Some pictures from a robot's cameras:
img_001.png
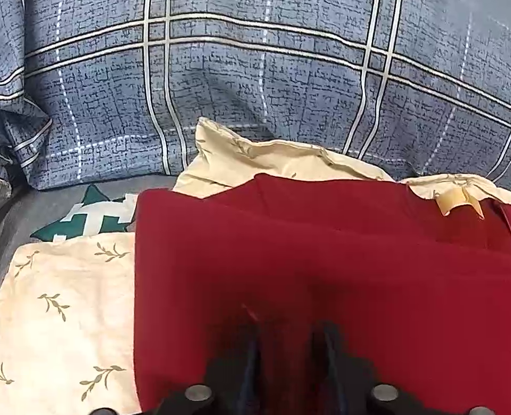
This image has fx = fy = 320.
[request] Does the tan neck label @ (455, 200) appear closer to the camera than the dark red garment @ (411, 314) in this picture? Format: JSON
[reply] {"result": false}
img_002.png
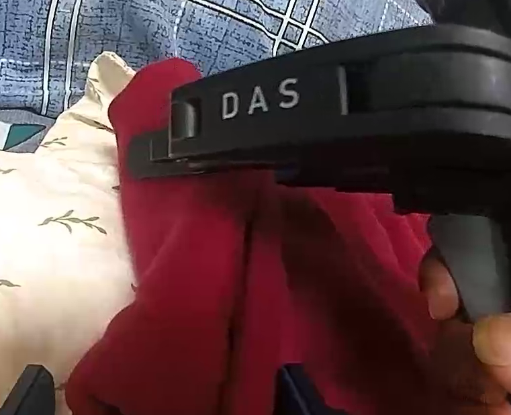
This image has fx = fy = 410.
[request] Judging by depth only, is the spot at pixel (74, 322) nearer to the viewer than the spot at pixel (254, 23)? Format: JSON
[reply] {"result": true}
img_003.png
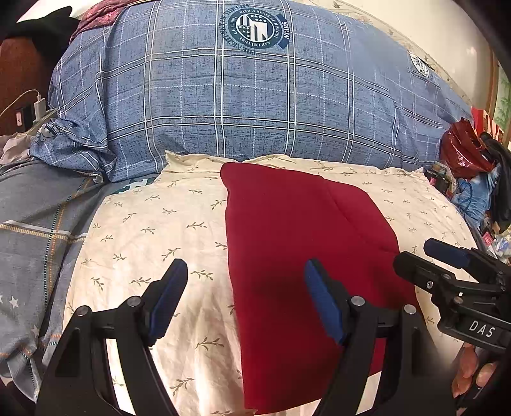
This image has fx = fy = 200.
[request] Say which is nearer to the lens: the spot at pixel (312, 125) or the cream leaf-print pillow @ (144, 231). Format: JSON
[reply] {"result": "cream leaf-print pillow @ (144, 231)"}
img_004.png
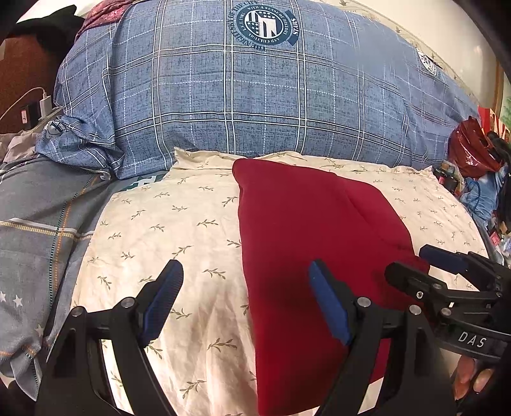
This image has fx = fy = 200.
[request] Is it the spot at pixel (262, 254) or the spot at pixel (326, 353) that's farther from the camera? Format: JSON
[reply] {"result": "spot at pixel (262, 254)"}
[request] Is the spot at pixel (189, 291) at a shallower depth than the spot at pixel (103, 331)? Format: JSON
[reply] {"result": false}
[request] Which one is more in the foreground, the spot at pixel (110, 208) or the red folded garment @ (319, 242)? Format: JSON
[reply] {"result": "red folded garment @ (319, 242)"}
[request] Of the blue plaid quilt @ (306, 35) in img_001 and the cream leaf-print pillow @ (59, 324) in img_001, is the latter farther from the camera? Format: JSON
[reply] {"result": false}
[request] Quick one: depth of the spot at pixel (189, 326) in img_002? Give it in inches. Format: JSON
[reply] {"result_in": 3.9}
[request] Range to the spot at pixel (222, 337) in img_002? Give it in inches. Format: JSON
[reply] {"result_in": 4.0}
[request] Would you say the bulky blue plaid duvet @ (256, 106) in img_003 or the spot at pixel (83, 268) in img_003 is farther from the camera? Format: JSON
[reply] {"result": "bulky blue plaid duvet @ (256, 106) in img_003"}
